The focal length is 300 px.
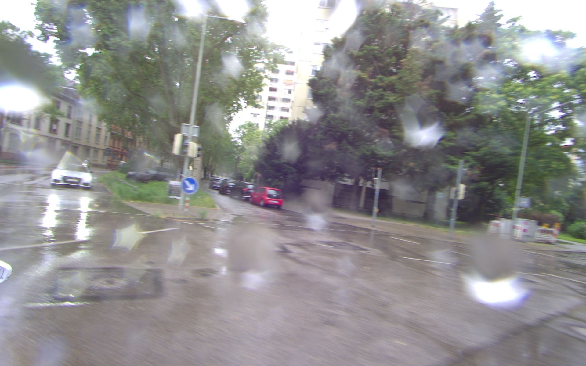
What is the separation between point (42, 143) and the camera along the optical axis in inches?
1912

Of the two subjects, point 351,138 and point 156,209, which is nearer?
point 156,209

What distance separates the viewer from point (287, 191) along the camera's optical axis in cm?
3544

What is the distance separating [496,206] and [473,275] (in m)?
34.0

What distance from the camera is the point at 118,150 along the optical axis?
3014 inches

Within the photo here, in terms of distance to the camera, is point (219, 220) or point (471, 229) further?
point (471, 229)

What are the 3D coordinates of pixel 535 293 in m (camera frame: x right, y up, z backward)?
(5.24, -2.14, -6.54)

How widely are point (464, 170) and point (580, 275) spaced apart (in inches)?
307

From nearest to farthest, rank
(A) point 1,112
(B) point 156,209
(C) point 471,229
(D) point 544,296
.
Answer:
(D) point 544,296 → (B) point 156,209 → (C) point 471,229 → (A) point 1,112

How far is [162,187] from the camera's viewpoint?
19078mm

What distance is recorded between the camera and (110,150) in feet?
203

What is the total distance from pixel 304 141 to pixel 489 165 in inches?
628

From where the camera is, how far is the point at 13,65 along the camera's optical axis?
33.6 m

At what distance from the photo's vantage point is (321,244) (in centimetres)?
927

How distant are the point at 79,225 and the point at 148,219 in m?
2.98

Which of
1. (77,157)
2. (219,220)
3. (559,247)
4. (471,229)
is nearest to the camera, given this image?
(219,220)

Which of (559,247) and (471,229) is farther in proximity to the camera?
(471,229)

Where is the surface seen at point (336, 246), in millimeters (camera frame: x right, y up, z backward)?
(1304, -1634, -9244)

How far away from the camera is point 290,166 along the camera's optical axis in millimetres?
30474

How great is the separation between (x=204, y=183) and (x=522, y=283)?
1011cm

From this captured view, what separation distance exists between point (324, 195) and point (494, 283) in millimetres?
30327

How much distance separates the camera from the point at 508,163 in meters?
21.4

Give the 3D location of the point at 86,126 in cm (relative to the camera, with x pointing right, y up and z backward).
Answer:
(-4193, 1250, -6075)
